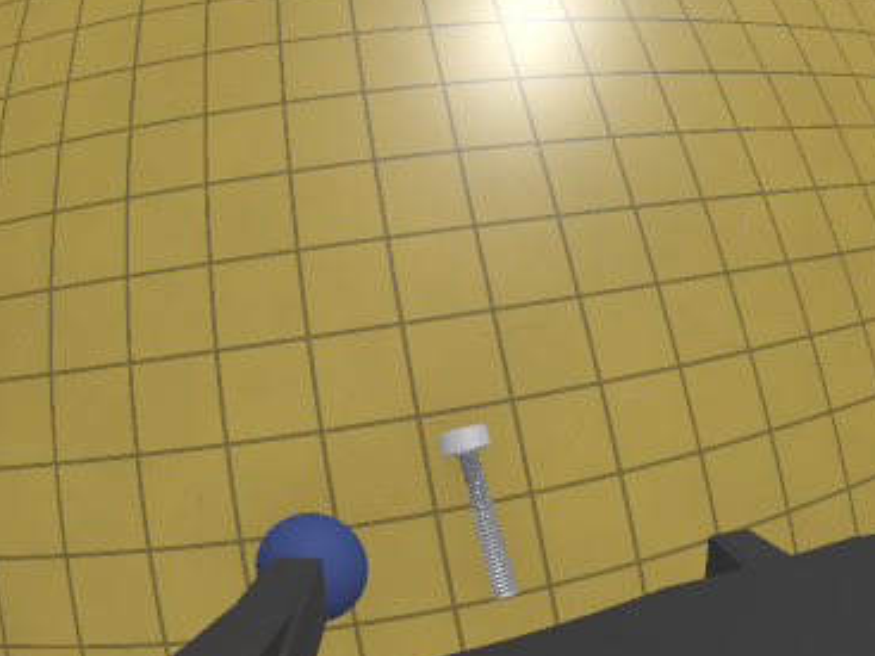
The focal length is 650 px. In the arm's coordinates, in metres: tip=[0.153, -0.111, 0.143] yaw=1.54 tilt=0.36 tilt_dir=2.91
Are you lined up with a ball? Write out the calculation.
Ball: at (325, 545)
Spot straight below the gripper: (441, 539)
Gap right in the image: about -0.041 m
Gap up in the image: about 0.000 m
Image right, in the arm's axes = (cos(yaw), sin(yaw)) = (cos(1.54), sin(1.54)) = (0.031, 1.000)
Image up, in the arm's axes = (-sin(yaw), cos(yaw)) = (-1.000, 0.031)
Move = gap right * image right + gap up * image up = -0.041 * (0.031, 1.000) + 0.000 * (-1.000, 0.031) = (-0.001, -0.041) m
Target = tip + move = (0.153, -0.111) + (-0.001, -0.041) = (0.152, -0.152) m
Length of the move = sqrt((-0.001)^2 + (-0.041)^2) = 0.041 m
Lined up (within 0.02 m)? 0.041 >= 0.02, so no
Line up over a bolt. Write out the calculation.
Bolt: at (487, 528)
Spot straight below the gripper: (441, 539)
Gap right in the image: about 0.016 m
Gap up in the image: about 0.004 m
Image right, in the arm's axes = (cos(yaw), sin(yaw)) = (cos(1.54), sin(1.54)) = (0.031, 1.000)
Image up, in the arm's axes = (-sin(yaw), cos(yaw)) = (-1.000, 0.031)
Move = gap right * image right + gap up * image up = 0.016 * (0.031, 1.000) + 0.004 * (-1.000, 0.031) = (-0.004, 0.016) m
Target = tip + move = (0.153, -0.111) + (-0.004, 0.016) = (0.149, -0.095) m
Length of the move = sqrt((-0.004)^2 + 0.016^2) = 0.016 m
Lined up before moving (within 0.02 m)? 0.016 < 0.02, so yes
